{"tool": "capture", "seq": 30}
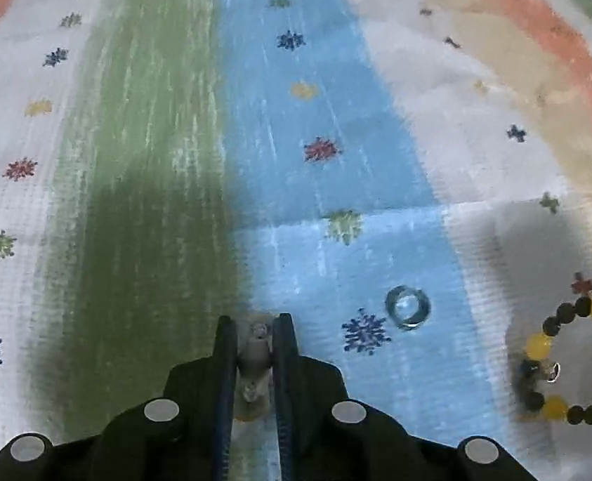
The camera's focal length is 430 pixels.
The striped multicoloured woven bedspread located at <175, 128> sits 25.3cm from the camera.
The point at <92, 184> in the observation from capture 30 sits 22.5cm from the camera.
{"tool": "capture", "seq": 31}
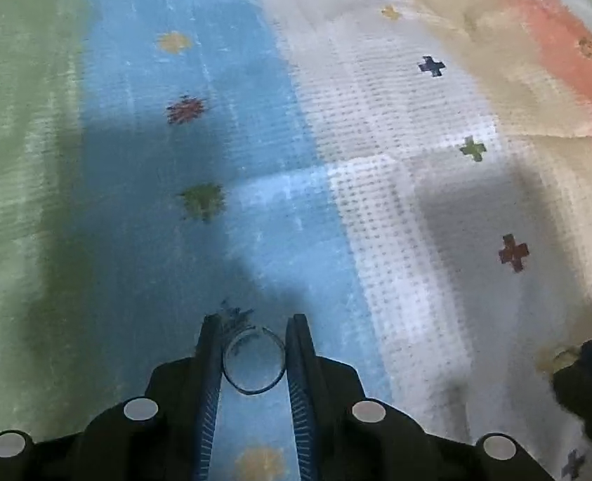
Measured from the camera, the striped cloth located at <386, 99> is 22.2cm away.
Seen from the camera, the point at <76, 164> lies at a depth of 19.3cm.
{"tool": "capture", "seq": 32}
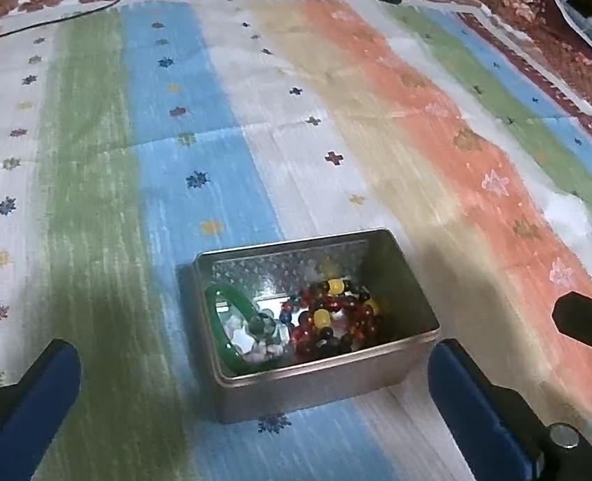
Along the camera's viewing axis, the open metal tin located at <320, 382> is 24.6cm out.
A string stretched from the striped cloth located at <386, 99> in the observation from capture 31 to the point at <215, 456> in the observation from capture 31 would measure 19.3cm.
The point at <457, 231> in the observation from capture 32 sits 40.6cm from the camera.
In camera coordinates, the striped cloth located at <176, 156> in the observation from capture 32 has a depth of 41.2cm.
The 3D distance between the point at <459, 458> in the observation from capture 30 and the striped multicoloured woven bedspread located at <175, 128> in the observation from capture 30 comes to 24.1cm.
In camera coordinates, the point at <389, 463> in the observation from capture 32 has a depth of 25.2cm.
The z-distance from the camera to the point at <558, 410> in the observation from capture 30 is 18.2cm.
